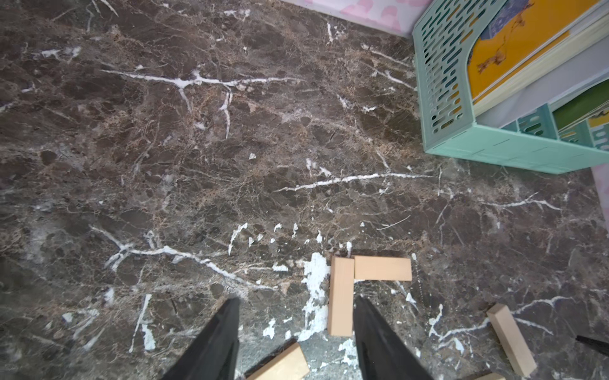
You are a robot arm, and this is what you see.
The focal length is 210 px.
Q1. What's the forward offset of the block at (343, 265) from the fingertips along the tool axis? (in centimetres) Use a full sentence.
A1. Counting only the direction the gripper points, the block at (343, 265) is ahead of the jaw tips by 14.9 cm.

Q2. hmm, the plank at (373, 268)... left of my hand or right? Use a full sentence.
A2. Relative to my fingers, the plank at (373, 268) is on my right.

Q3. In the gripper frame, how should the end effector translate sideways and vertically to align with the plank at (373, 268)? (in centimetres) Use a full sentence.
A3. The alignment correction needed for the plank at (373, 268) in the gripper frame is 10.4 cm to the right and 13.5 cm down.

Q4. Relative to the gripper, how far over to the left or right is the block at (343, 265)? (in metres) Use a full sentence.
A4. Measured sideways from the fingers, the position of the block at (343, 265) is 0.062 m to the right.

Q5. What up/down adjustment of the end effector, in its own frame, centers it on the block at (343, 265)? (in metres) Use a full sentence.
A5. The up/down offset of the block at (343, 265) from the tool axis, in gripper coordinates, is 0.126 m down.

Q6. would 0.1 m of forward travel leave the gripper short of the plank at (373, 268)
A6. Yes

